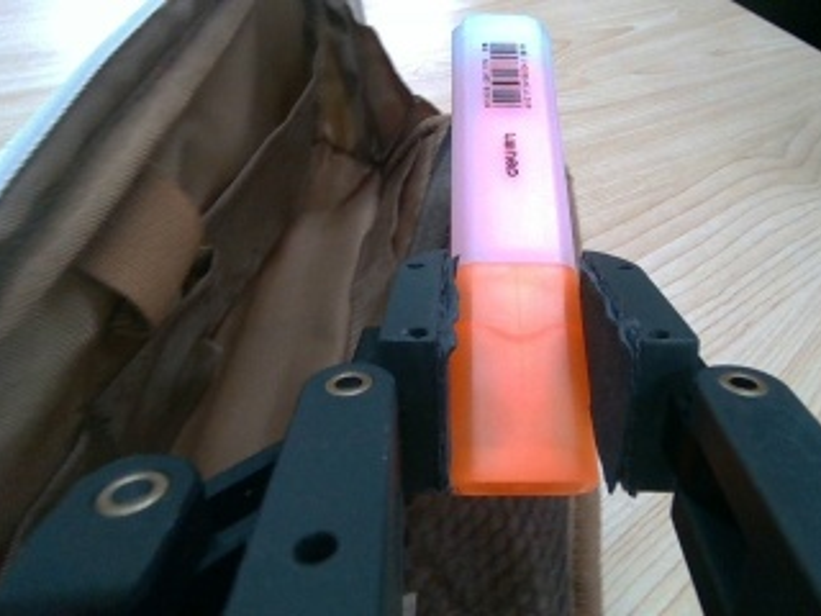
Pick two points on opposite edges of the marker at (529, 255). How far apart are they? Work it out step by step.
Physical size ≈ 2.1 cm
Edge pixels: (455, 255), (575, 255)
Size in pixels = 575 − 455 = 120 px
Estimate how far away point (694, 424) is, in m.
0.072
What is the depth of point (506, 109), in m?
0.113
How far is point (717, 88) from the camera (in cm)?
39.0
